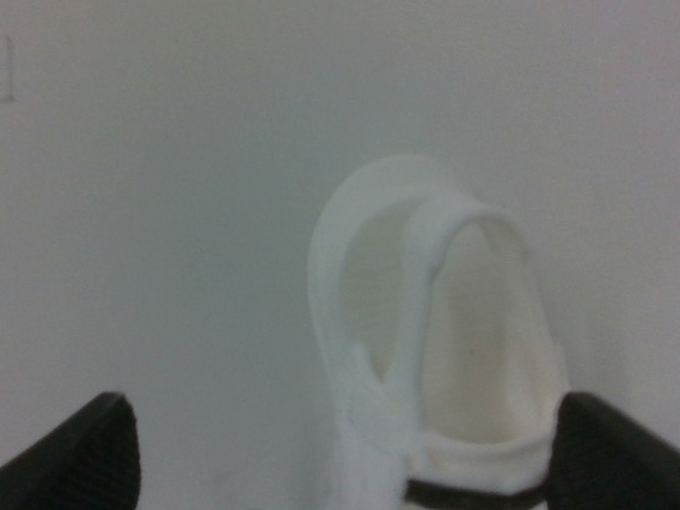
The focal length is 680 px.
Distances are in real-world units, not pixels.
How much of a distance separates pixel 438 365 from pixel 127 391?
8.0 centimetres

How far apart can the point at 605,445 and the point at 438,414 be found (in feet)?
0.28

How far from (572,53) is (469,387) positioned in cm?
9.8

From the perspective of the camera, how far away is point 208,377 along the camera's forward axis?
17.3 centimetres

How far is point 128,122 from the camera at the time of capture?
0.17 metres

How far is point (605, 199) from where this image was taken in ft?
0.66

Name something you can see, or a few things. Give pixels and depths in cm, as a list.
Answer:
- shoe (438, 334): 18.3 cm

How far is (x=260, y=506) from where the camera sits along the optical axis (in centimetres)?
17.4

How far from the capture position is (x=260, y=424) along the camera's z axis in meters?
0.17

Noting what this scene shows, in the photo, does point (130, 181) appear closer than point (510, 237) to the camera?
Yes

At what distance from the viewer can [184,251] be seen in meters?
0.17

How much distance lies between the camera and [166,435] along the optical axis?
0.17m

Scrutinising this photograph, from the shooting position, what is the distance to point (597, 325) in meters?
0.20

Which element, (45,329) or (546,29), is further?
(546,29)

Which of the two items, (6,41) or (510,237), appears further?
(510,237)

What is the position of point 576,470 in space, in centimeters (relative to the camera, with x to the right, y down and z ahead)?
(3.7, 3.4, 11.0)

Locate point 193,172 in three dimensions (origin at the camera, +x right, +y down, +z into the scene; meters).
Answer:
(-0.037, -0.021, 0.172)

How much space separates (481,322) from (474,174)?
4.0 centimetres
